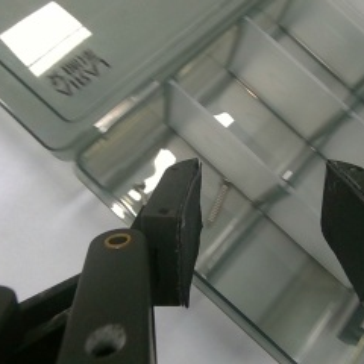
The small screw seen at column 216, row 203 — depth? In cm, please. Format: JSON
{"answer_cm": 16.5}

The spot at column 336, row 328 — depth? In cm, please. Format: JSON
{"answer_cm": 15.4}

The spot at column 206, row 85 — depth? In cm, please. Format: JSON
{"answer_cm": 18.2}

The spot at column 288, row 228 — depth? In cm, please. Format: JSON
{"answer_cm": 15.5}

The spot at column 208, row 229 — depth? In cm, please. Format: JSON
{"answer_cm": 16.2}

